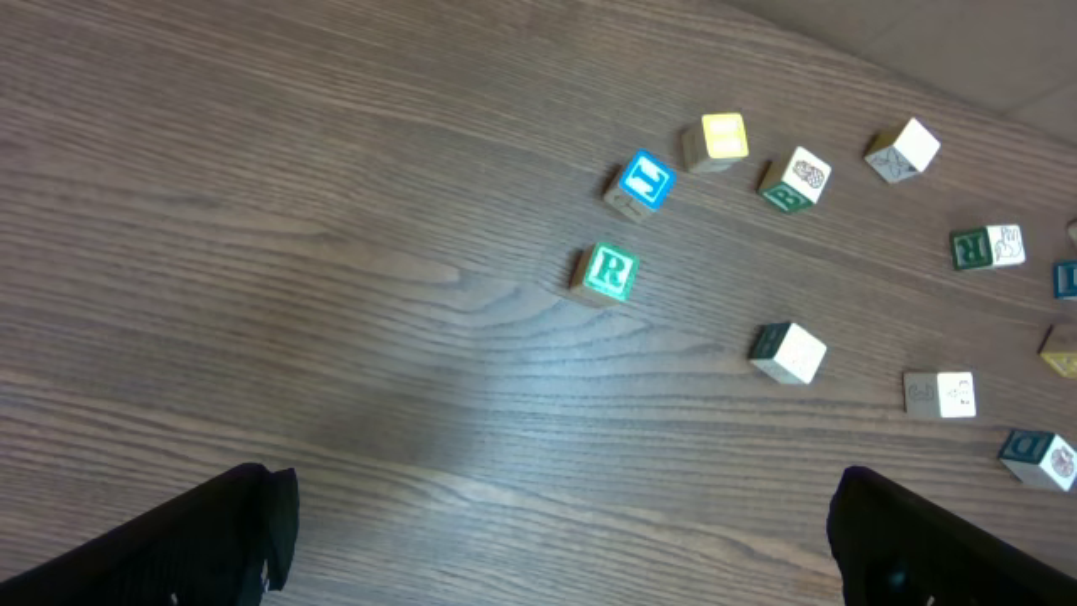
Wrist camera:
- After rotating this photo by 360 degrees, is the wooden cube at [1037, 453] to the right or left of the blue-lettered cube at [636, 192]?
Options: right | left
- right
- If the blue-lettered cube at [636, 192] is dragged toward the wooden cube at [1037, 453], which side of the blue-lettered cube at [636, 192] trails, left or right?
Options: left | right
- left
